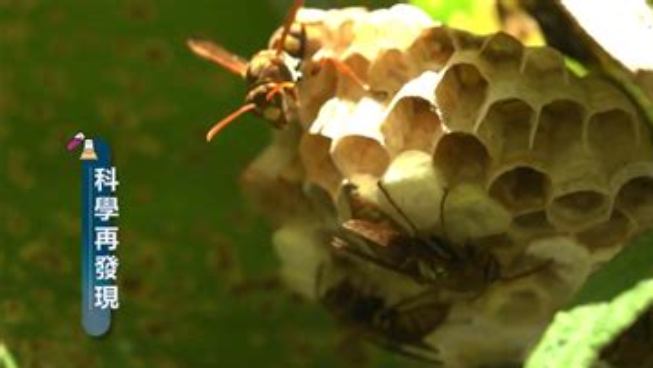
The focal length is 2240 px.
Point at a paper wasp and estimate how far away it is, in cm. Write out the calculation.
Pixel: (418, 249)
Edges: (345, 222), (528, 274)
Span in the image = sqrt((528 - 345)^2 + (274 - 222)^2) = 190 px
Physical span ≈ 1.5 cm
Distance = focal length * physical span / span in the image = 2240 * 1.5 / 190 = 17.7 cm
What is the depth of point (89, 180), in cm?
20.1
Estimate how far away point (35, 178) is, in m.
0.200
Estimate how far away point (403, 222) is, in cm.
17.5
